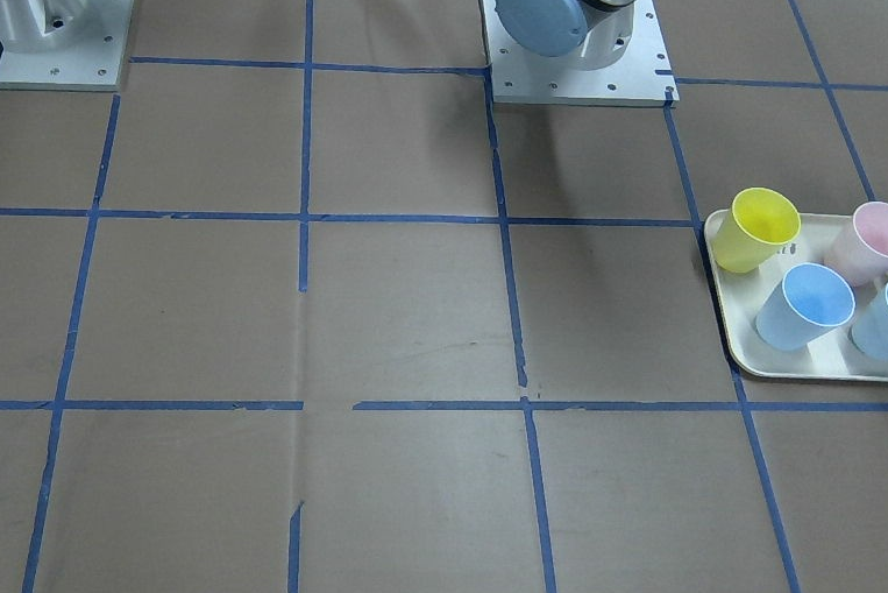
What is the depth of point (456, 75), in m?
1.092
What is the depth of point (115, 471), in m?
0.807
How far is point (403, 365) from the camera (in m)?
0.876
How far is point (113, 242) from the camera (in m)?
0.941
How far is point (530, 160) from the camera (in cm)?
103.3
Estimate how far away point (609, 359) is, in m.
0.896
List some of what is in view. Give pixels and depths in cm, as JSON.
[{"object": "pink cup", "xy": [880, 235], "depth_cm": 93.8}, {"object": "blue cup near yellow", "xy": [814, 299], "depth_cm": 89.4}, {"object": "beige tray", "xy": [789, 315], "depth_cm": 85.7}]
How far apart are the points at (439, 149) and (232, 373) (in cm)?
39.3
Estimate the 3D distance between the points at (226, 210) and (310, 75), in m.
0.242
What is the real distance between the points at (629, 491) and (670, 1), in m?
0.747
